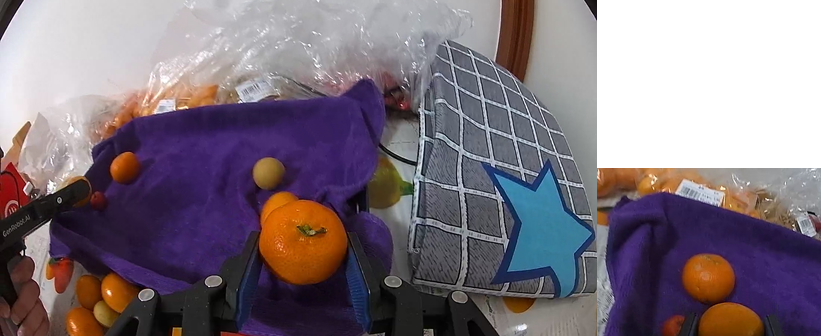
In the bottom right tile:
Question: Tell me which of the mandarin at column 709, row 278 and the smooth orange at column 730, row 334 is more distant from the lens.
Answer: mandarin

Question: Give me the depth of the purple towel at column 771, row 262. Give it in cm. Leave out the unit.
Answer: 26.3

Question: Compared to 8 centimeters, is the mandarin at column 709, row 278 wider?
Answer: no

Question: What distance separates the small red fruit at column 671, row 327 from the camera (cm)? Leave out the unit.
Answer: 13.5

